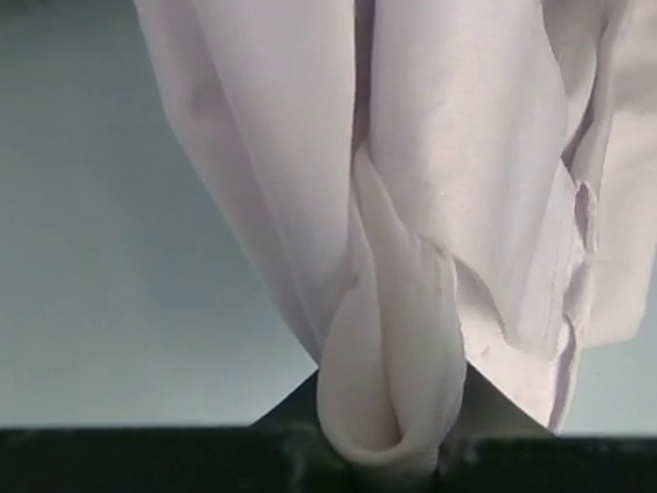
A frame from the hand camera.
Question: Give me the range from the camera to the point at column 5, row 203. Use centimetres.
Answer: approximately 23.3cm

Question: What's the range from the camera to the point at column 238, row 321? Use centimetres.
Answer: approximately 26.7cm

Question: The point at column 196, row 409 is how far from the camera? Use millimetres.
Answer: approximately 277mm

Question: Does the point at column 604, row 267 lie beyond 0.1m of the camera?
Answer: yes

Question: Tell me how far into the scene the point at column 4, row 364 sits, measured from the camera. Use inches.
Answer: approximately 9.9in

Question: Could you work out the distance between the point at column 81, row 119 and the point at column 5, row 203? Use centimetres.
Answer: approximately 3.8cm

